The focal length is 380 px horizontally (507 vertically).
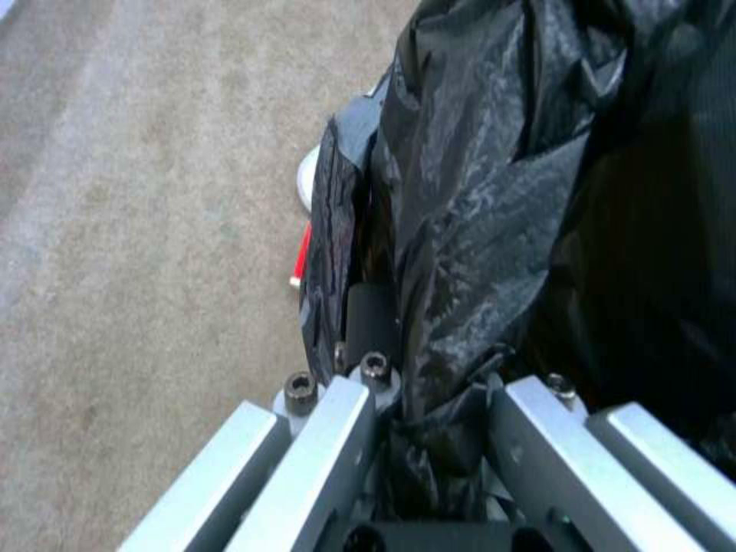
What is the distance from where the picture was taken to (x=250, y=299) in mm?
465

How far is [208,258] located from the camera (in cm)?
48.4

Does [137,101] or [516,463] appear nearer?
[516,463]

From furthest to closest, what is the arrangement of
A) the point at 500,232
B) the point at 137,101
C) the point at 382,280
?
the point at 137,101 → the point at 382,280 → the point at 500,232

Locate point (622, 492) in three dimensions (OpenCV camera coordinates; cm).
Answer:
(4.4, 2.8, 6.3)

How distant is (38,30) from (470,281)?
88.7cm

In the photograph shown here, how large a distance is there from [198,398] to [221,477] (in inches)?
14.75

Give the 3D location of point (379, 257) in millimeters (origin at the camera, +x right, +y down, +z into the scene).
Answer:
(4, -4, 117)

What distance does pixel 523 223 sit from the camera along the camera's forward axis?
0.276 ft

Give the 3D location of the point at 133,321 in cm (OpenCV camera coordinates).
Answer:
(-27.3, 4.2, 43.1)

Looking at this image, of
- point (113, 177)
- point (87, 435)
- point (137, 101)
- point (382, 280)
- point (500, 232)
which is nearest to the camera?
point (500, 232)

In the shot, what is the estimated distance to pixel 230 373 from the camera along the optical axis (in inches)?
16.44

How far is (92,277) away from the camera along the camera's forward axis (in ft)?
1.48

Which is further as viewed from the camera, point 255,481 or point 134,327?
point 134,327

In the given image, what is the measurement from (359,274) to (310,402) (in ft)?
0.13

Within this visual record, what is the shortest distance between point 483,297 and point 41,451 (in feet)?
1.50

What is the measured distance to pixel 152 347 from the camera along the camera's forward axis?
0.42 m

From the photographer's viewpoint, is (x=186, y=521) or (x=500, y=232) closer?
(x=186, y=521)

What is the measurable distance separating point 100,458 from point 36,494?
5.3 centimetres

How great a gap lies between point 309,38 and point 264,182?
325 millimetres

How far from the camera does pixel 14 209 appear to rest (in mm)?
479

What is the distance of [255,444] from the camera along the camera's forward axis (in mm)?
75

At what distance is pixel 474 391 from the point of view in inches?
3.40
